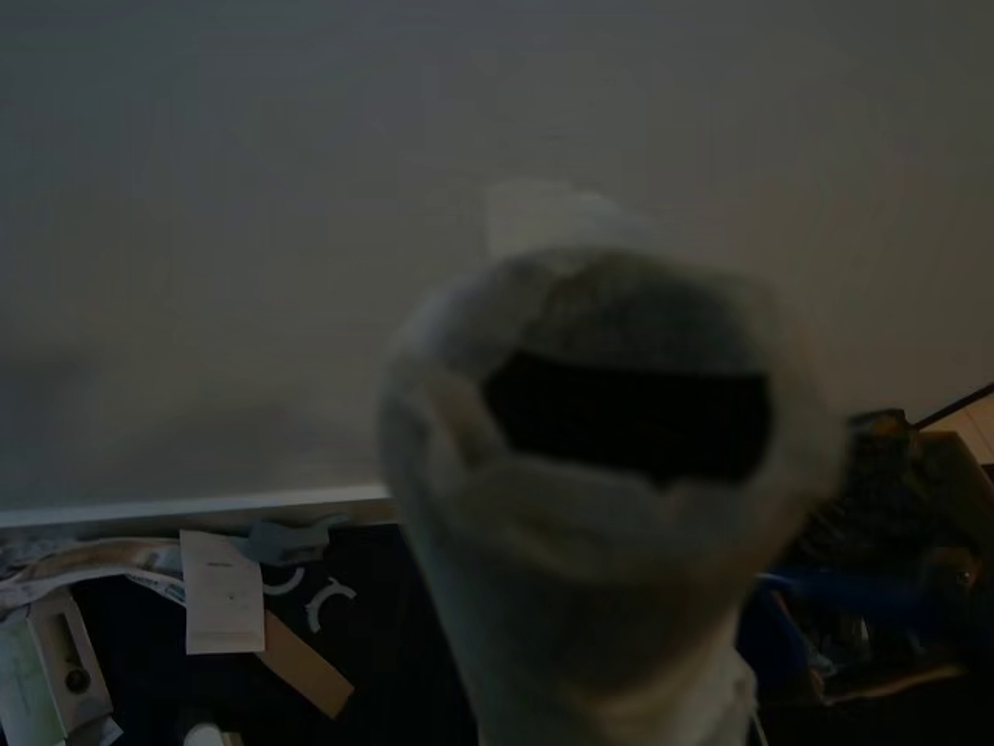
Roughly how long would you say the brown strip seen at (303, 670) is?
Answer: Best guess, 0.122 m.
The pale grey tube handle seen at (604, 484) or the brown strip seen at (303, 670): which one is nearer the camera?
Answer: The pale grey tube handle is nearer the lens.
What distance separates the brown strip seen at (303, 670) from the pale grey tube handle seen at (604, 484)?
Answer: I get 0.762 m.
